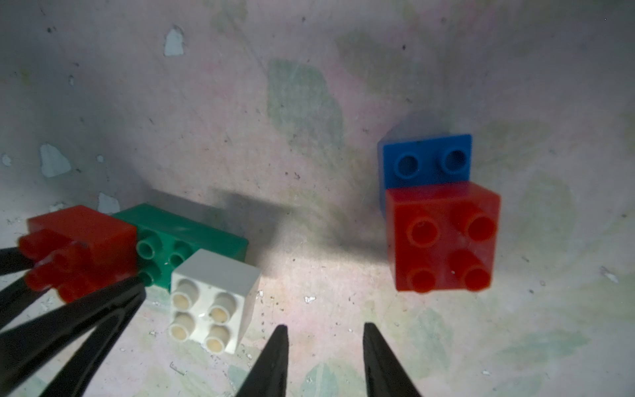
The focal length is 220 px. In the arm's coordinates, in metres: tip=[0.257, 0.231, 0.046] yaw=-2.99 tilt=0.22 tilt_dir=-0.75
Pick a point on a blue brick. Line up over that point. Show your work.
Blue brick: at (426, 161)
Going straight down, the gripper lands at: (328, 280)
Gap right in the image ≈ 0.036 m
Gap up in the image ≈ 0.066 m
Image right, in the arm's axes = (cos(yaw), sin(yaw)) = (cos(-2.99), sin(-2.99)) = (-0.989, -0.151)
Image up, in the arm's axes = (-sin(yaw), cos(yaw)) = (0.151, -0.989)
Move = gap right × image right + gap up × image up = 0.036 × (-0.989, -0.151) + 0.066 × (0.151, -0.989) = (-0.026, -0.071) m
Goal = tip + move = (0.257, 0.231) + (-0.026, -0.071) = (0.231, 0.160) m
Length of the move = √((-0.026)² + (-0.071)²) = 0.076 m
Lined up already (within 0.02 m)? 0.076 ≥ 0.02, so no
